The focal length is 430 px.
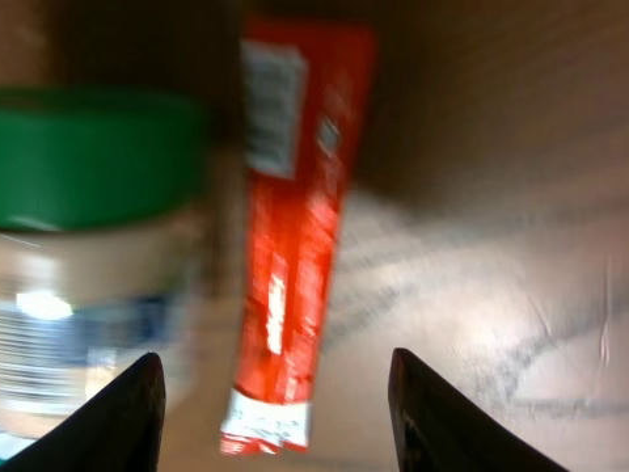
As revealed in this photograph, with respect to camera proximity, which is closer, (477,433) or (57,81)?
(477,433)

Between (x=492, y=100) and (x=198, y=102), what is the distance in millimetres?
85

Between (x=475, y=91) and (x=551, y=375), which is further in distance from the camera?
(x=551, y=375)

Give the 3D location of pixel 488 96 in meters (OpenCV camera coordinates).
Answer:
(0.045, -0.037, 0.117)

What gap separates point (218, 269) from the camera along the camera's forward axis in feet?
0.49

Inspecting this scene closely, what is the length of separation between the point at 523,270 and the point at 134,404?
112 millimetres

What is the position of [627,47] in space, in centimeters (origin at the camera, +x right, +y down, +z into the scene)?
(7.4, -4.5, 10.8)

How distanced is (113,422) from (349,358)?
0.10m

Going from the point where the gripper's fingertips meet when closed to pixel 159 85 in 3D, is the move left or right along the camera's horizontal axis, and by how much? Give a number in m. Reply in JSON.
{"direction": "left", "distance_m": 0.040}

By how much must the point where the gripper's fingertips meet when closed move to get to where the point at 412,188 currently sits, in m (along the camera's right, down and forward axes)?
(0.039, -0.049, 0.034)

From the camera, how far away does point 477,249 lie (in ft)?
0.43

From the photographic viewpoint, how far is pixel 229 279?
15.2cm

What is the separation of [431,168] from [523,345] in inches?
2.51

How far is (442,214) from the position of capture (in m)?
0.13

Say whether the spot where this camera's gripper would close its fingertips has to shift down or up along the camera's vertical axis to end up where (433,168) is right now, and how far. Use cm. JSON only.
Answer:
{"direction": "up", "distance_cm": 5.4}

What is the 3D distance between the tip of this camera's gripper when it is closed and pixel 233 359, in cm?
7.5

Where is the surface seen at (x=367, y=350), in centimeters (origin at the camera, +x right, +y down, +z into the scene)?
(1.8, 4.0, 15.1)

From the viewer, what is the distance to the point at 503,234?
12.9cm

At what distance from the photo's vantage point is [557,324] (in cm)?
13.5

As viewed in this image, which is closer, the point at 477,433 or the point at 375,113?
the point at 477,433

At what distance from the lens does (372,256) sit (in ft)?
0.45

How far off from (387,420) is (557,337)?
2.52 inches

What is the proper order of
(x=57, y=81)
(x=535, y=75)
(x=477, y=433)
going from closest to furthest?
(x=477, y=433) → (x=535, y=75) → (x=57, y=81)

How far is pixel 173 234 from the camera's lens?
0.11 m

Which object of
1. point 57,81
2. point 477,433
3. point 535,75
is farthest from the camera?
point 57,81

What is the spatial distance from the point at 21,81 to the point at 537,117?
16.5cm

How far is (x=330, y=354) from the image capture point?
15.5 cm
